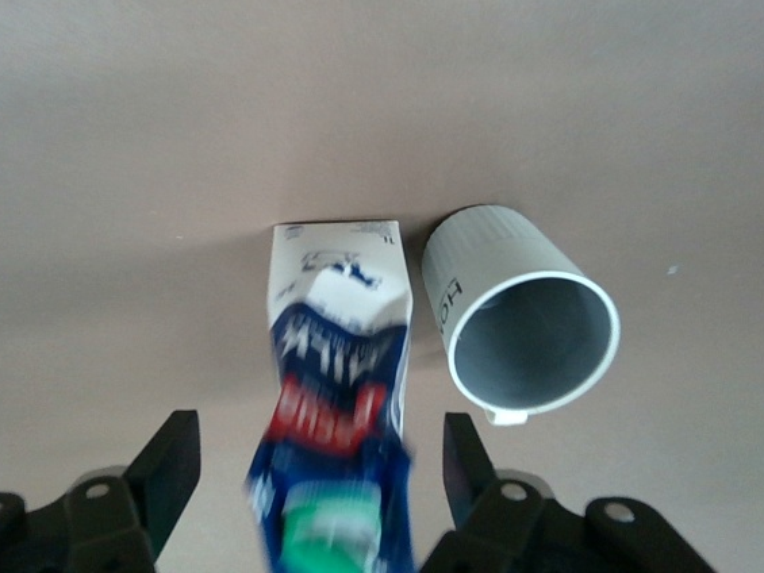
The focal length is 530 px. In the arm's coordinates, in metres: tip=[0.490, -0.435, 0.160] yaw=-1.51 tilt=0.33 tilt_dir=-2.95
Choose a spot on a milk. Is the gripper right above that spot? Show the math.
Milk: at (333, 397)
Going straight down, the gripper lands at: (320, 452)
Error right in the picture: about 0.005 m
Error up in the picture: about 0.011 m
Picture right, in the arm's axes = (cos(yaw), sin(yaw)) = (cos(-1.51), sin(-1.51)) = (0.061, -0.998)
Picture up, in the arm's axes = (-sin(yaw), cos(yaw)) = (0.998, 0.061)
Move = error right * picture right + error up * picture up = 0.005 * (0.061, -0.998) + 0.011 * (0.998, 0.061) = (0.011, -0.004) m
New position = tip + move = (0.490, -0.435) + (0.011, -0.004) = (0.501, -0.439) m
Distance to move = sqrt(0.011^2 + (-0.004)^2) = 0.012 m
Lined up (within 0.02 m)? 0.012 < 0.02, so yes
